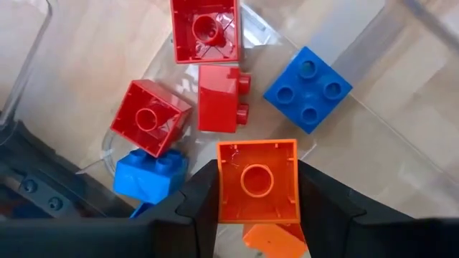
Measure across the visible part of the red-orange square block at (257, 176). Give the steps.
True span ≈ 3.1 cm
Endpoints: (257, 140), (259, 222)
Span in pixels = √((259 - 257)² + (222 - 140)²) = 82 px
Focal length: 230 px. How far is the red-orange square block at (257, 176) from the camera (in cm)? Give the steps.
Distance from the camera = focal length × true span / span in pixels = 230 × 3.1 / 82 = 8.7 cm
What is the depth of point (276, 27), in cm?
13.0
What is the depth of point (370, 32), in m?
0.125
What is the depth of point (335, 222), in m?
0.063
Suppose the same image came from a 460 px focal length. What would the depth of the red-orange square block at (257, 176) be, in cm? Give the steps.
Distance from the camera = focal length × true span / span in pixels = 460 × 3.1 / 82 = 17.4 cm
